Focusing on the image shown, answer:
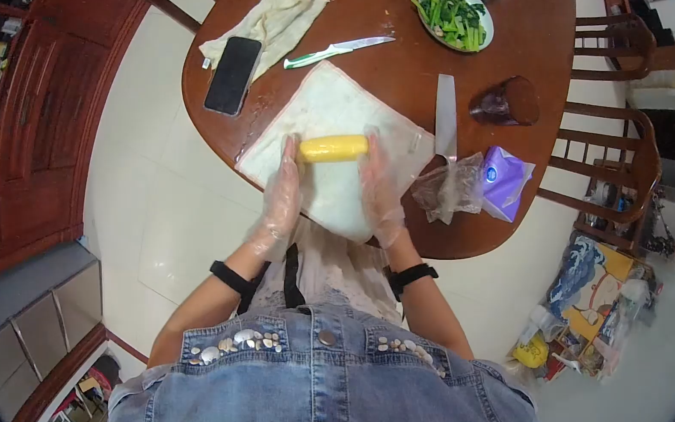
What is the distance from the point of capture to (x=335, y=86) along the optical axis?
42.9 centimetres

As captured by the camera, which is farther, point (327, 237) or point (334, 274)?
point (327, 237)

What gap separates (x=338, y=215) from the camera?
1.566 ft

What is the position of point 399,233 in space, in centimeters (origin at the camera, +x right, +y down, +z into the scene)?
(9.9, 3.6, 41.2)

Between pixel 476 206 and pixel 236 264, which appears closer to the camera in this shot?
pixel 236 264

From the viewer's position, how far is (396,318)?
383mm

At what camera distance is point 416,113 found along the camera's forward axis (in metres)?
0.454

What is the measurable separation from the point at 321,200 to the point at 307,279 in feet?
0.460

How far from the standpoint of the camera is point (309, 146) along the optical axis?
0.423m

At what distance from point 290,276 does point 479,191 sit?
37.5cm

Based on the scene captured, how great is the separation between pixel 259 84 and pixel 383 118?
0.764ft

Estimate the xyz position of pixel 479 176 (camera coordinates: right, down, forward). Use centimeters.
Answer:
(26.4, -6.2, 43.4)

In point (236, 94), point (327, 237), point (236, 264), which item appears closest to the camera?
point (236, 264)

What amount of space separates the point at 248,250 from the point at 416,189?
314 millimetres

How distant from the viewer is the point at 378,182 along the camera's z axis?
40.2 cm

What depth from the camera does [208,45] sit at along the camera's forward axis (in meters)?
0.381

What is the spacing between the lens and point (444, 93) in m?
0.446

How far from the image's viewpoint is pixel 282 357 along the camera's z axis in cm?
18.6

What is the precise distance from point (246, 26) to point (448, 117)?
0.424 metres

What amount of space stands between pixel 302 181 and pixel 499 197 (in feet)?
1.192

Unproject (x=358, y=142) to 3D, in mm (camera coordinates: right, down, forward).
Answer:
(35, -113, 423)

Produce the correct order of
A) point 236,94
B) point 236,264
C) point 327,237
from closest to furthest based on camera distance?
point 236,264, point 236,94, point 327,237
